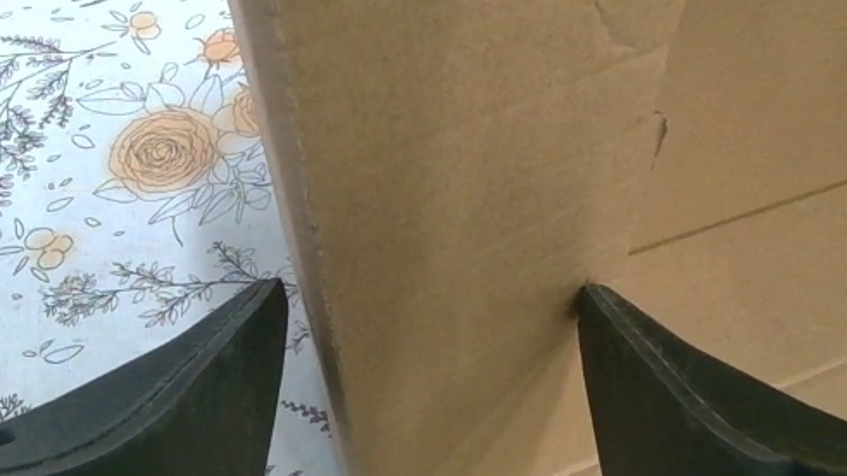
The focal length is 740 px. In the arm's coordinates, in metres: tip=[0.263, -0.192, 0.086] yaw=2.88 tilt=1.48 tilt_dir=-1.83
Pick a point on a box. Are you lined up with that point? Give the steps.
Box: pixel (559, 119)
Where the gripper would land if it went straight down: (437, 303)
Offset right in the image ~ 0.016 m
Offset up in the image ~ 0.005 m
Image right, in the arm's axes = (cos(yaw), sin(yaw)) = (cos(2.88), sin(2.88)) = (-0.966, 0.259)
Image up, in the arm's axes = (-sin(yaw), cos(yaw)) = (-0.259, -0.966)
Move = offset right * image right + offset up * image up = 0.016 * (-0.966, 0.259) + 0.005 * (-0.259, -0.966) = (-0.017, -0.001) m
Goal = tip + move = (0.263, -0.192) + (-0.017, -0.001) = (0.246, -0.193) m
Distance to move = sqrt((-0.017)**2 + (-0.001)**2) = 0.017 m
Lined up (within 0.02 m)? 0.017 < 0.02, so yes
